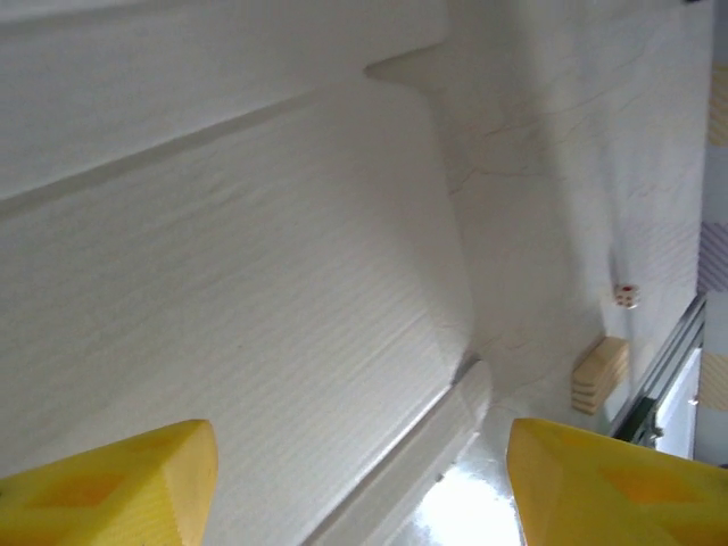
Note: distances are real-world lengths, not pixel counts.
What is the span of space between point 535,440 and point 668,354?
49.2 centimetres

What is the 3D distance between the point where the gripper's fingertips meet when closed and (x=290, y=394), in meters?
0.053

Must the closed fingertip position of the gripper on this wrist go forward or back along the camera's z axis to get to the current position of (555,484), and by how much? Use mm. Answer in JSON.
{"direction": "back", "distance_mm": 20}

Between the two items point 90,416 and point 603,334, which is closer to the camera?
point 90,416

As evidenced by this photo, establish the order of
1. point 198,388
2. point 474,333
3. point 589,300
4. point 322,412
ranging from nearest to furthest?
1. point 198,388
2. point 322,412
3. point 474,333
4. point 589,300

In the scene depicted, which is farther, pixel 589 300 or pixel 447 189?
pixel 589 300

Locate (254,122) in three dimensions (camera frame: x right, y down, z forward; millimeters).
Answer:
(-28, -41, 120)

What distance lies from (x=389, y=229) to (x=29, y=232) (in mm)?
106

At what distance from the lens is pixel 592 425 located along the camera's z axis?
0.335m

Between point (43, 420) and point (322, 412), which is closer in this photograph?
point (43, 420)

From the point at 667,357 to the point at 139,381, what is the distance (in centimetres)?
52.6

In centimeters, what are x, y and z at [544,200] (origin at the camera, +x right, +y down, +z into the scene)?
(9.9, -3.9, 23.7)

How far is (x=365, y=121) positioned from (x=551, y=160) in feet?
0.440

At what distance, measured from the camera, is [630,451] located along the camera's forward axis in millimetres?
73

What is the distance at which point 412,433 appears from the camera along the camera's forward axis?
0.610ft

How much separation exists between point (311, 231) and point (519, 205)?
0.126 m

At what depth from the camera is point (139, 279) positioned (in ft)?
0.348

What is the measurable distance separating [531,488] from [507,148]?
162mm

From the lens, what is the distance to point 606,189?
0.294 metres

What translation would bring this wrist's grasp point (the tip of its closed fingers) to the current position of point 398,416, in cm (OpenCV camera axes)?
(1.6, 2.2, 8.5)

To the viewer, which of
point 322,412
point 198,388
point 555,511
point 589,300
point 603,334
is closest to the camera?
point 555,511

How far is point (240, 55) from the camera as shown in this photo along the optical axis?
0.378 feet

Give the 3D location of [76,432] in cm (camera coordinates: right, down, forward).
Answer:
(-6.4, 3.6, 10.1)

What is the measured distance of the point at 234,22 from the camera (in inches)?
4.46

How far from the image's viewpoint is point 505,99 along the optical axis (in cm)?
20.0

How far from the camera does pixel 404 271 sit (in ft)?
0.554

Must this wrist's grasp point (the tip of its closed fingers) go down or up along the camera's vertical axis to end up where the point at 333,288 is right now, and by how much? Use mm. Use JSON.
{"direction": "up", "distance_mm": 31}
